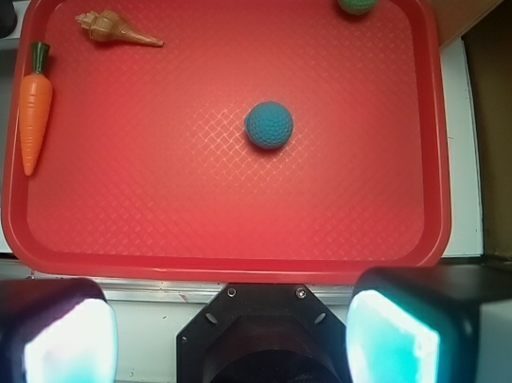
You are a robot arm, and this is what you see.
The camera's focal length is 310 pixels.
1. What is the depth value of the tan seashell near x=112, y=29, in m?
0.297
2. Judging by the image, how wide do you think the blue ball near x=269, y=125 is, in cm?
4.1
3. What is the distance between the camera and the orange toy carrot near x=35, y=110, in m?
0.286
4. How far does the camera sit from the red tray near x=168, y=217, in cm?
28.9
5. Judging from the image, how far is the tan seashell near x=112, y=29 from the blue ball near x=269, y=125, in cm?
18.1
